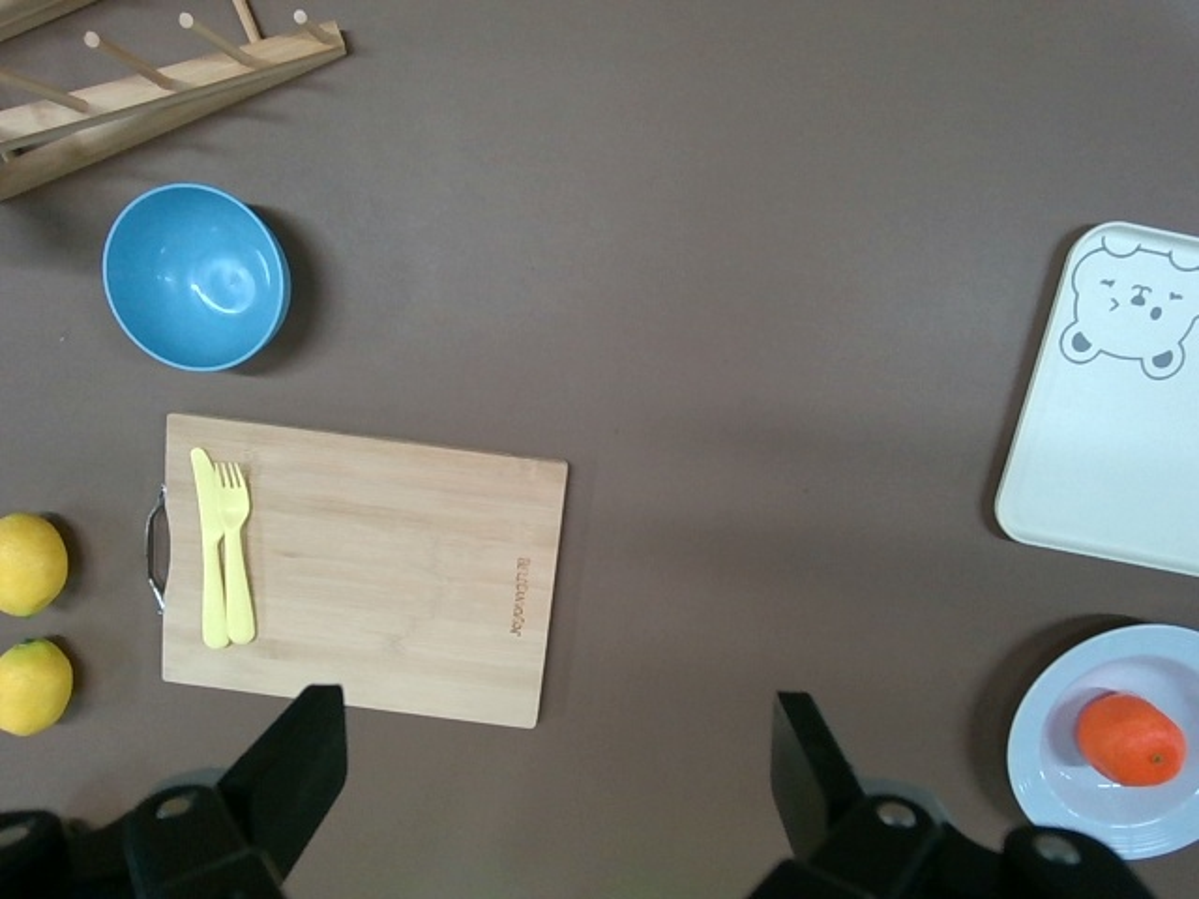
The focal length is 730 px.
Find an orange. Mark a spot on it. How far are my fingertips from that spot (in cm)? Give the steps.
Where the fingertips would meet: at (559, 732), depth ≈ 16.4 cm
Orange: at (1126, 738), depth ≈ 59.0 cm
Forward = object depth − fingertip depth = 59.0 − 16.4 = 42.6 cm
Right of the fingertips ≈ 43.8 cm
Down from the fingertips ≈ 16.8 cm
Straight-line distance = √(forward² + right² + down²) = √(42.6² + 43.8² + 16.8²) = 63.4 cm
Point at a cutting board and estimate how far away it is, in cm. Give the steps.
Pixel: (401, 560)
Edges: (172, 548), (551, 595)
Size in pixels = √((551 − 172)² + (595 − 548)²) = 382 px
Physical size ≈ 32.2 cm
Distance = focal length × physical size / size in pixels = 730 × 32.2 / 382 = 61.5 cm
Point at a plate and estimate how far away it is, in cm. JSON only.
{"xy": [1147, 660], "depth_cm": 62.0}
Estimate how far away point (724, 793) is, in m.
0.657
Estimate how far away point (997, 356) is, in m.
0.591
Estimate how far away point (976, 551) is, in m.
0.619
